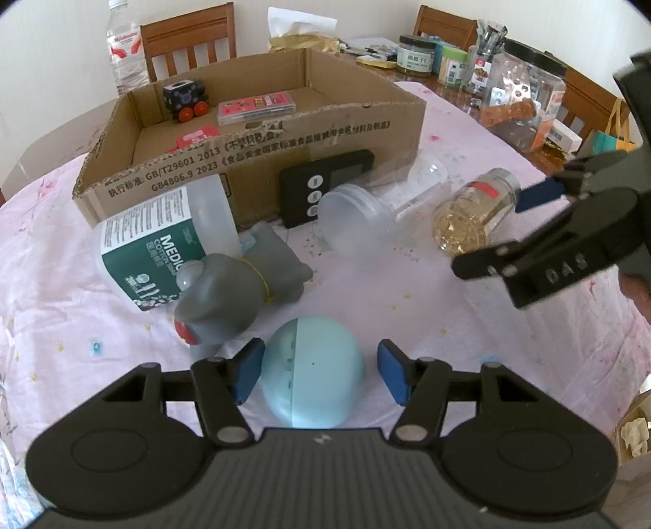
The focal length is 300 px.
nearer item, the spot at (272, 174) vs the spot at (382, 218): the spot at (382, 218)
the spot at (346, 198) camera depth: 162 mm
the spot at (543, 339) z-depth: 164 mm
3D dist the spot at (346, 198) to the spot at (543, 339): 163 mm
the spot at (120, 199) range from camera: 145 mm
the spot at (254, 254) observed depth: 153 mm
